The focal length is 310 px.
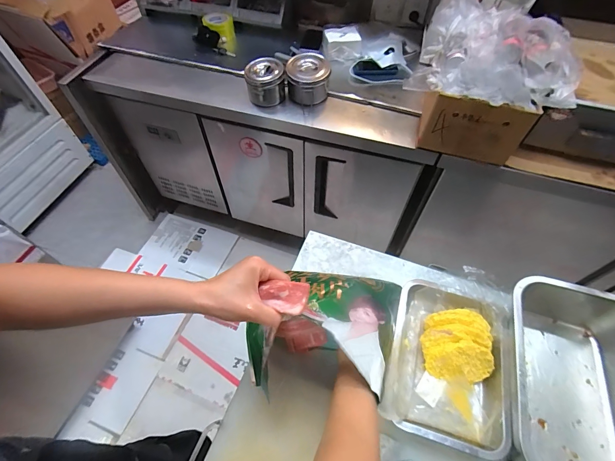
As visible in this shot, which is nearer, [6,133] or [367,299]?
[367,299]

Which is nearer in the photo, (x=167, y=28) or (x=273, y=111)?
(x=273, y=111)

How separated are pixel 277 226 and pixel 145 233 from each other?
70.2 cm

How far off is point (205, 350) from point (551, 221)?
1320mm

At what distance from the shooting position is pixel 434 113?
2.515 feet

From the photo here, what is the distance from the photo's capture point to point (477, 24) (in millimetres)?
766

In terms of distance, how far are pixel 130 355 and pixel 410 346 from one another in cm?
115.8

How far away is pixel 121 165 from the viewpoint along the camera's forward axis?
134.2 cm

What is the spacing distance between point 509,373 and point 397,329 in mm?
183

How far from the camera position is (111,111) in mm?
1151

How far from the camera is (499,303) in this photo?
548 mm

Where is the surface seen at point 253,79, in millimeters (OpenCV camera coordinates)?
(-157, -441, 911)

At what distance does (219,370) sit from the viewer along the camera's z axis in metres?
1.231

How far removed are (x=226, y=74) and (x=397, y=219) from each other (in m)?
0.810

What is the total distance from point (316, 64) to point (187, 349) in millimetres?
1158

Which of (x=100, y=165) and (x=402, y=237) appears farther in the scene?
(x=100, y=165)

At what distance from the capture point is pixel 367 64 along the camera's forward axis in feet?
3.477

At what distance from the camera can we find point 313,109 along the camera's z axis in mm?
961

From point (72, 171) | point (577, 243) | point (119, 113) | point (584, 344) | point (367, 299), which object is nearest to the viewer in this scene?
point (367, 299)

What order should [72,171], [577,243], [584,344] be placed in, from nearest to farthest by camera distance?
[584,344] < [577,243] < [72,171]

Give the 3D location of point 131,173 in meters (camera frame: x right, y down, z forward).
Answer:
(-0.784, -0.255, 1.398)

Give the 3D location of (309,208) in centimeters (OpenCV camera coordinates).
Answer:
(0.9, -8.9, 125.6)

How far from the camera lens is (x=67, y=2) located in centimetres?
164.4
